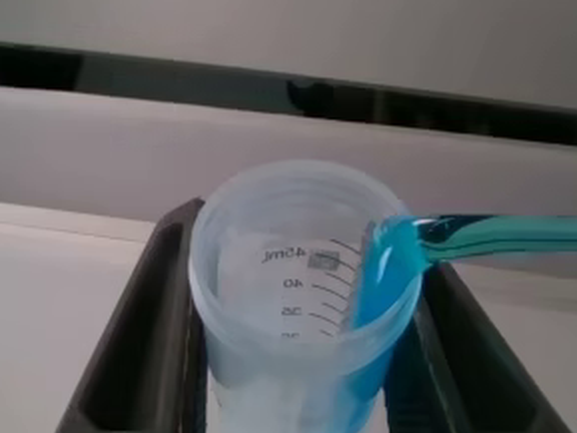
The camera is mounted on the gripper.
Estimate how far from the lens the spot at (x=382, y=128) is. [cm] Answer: about 104.6 cm
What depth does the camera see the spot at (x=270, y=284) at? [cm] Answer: about 11.5 cm
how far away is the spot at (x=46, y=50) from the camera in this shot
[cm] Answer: about 148.0 cm
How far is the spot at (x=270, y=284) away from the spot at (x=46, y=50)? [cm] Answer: about 152.9 cm
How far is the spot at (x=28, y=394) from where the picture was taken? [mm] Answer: about 991 mm
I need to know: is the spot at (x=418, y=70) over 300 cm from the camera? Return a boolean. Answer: false
